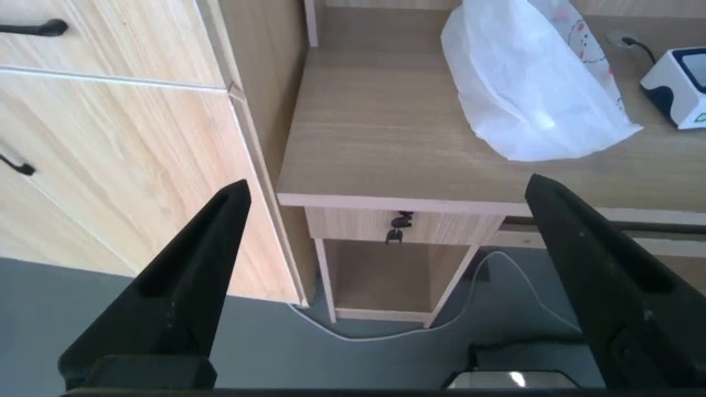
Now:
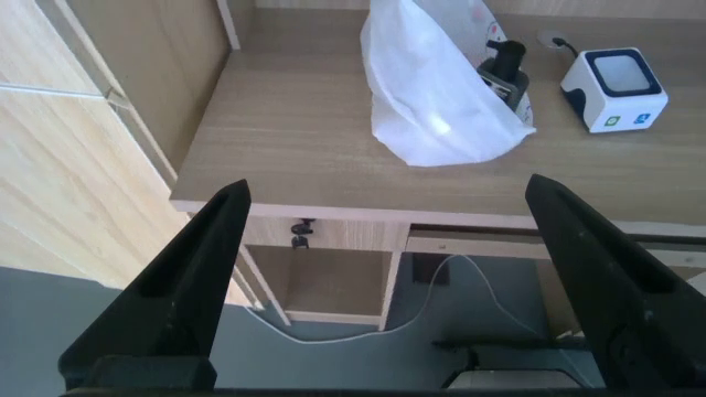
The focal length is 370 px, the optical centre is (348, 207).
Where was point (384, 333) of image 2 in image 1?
[428, 331]
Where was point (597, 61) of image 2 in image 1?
[685, 58]
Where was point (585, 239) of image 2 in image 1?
on the gripper
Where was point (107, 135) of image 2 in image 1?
[215, 128]
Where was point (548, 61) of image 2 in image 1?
[621, 59]
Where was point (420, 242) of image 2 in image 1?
[507, 235]
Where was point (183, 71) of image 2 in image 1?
[277, 66]
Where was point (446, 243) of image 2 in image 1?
[532, 237]
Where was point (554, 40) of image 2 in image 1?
[623, 39]
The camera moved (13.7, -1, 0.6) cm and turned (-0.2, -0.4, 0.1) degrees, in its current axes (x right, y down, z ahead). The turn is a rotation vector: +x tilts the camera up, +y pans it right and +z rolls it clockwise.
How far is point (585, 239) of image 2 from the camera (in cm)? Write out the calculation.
In image 1: it moves with the camera, so can't triangulate
Depth: about 9.6 cm
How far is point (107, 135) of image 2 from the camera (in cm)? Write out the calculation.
In image 1: (215, 128)
Lens distortion: small
Without the rotation = (215, 128) rotated by (0.2, 0.4, -0.1) degrees = (218, 127)
Disparity in x = 218 - 107 = 111 px
Pixels from centre = 218 - 348 = -130 px
Depth = (focal length * move right - pixels from centre * move ahead) / disparity = (370 * 13.7 - (-130) * 0.6) / 111 = (5069 - (-78)) / 111 = 5147 / 111 = 46.4 cm
